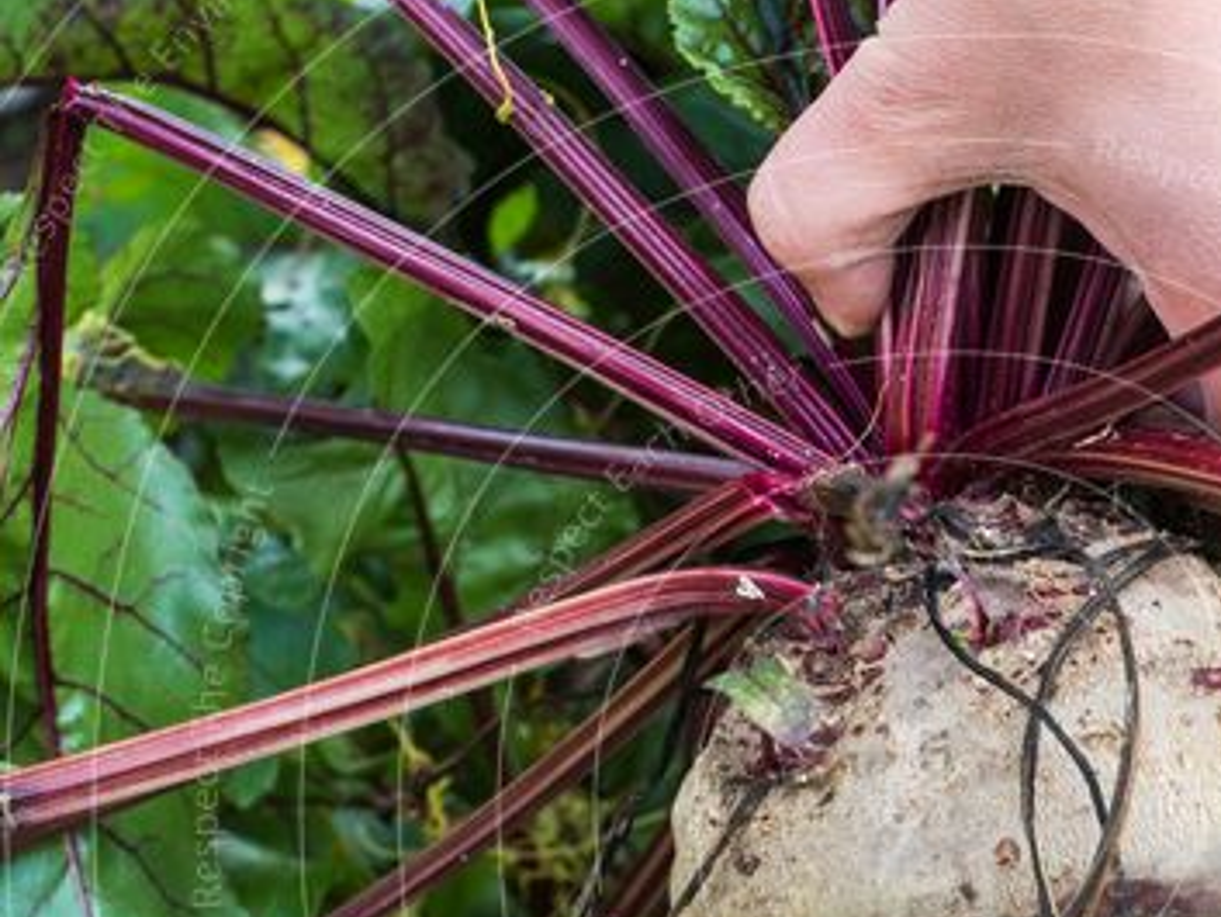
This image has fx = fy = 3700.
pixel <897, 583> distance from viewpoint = 60.1 cm
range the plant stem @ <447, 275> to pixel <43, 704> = 10.4 cm
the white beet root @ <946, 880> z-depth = 57.5 cm
